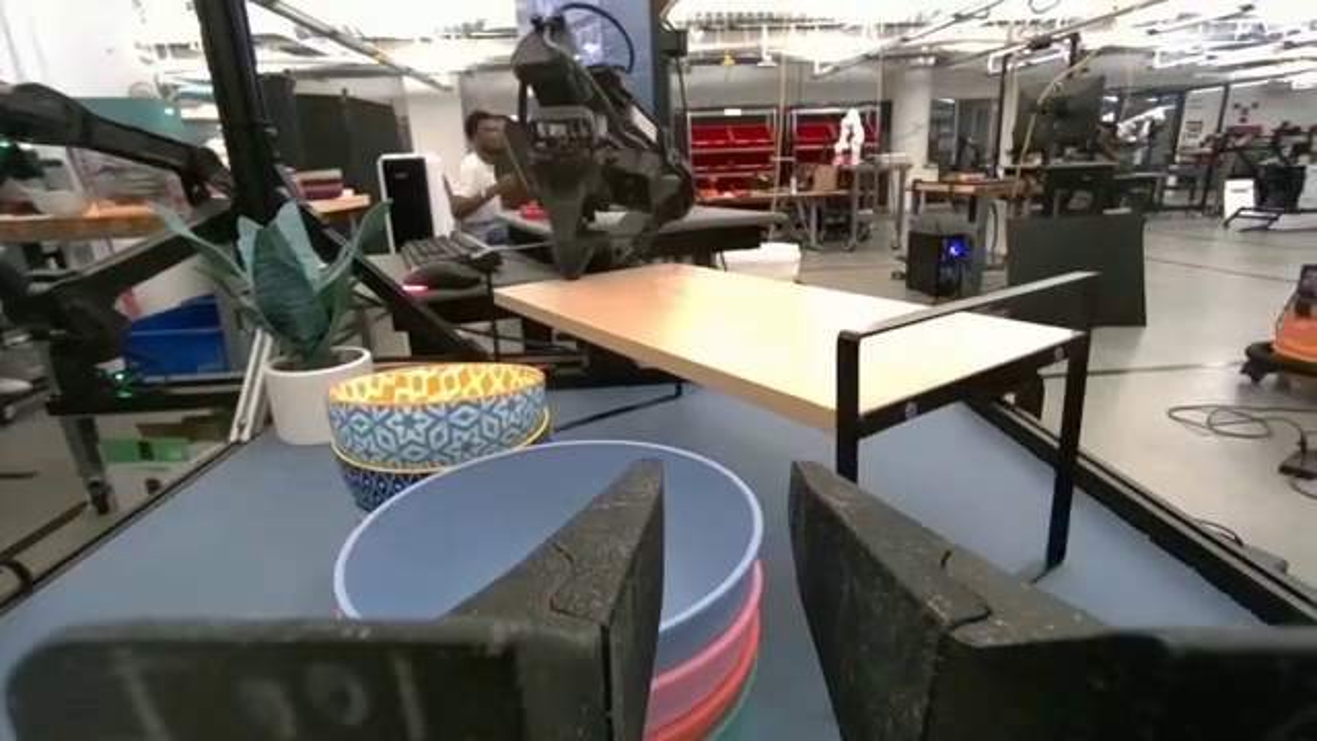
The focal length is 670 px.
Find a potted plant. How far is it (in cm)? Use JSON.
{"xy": [291, 295], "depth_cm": 61.1}
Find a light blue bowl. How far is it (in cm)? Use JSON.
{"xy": [455, 532], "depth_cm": 28.7}
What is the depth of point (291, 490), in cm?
56.9
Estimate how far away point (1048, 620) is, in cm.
5.8
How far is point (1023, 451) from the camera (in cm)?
59.7
